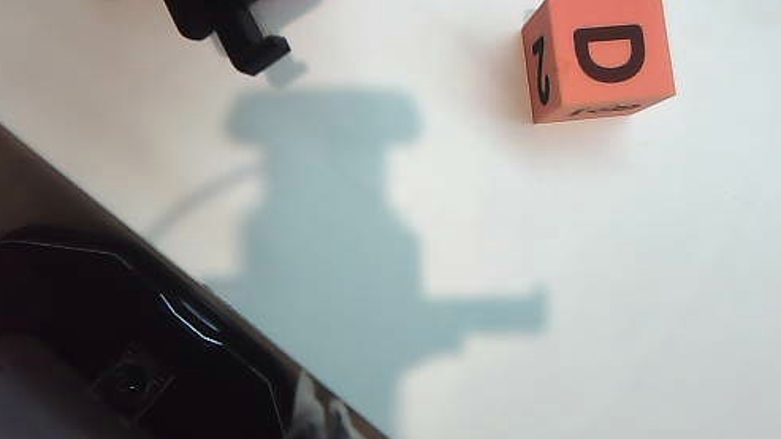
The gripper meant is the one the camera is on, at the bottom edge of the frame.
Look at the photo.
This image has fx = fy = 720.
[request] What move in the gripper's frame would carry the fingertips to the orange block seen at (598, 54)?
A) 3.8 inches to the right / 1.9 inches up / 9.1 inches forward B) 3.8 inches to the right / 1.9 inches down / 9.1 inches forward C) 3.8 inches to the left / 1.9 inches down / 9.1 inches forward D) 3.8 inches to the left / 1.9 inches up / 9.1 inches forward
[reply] B
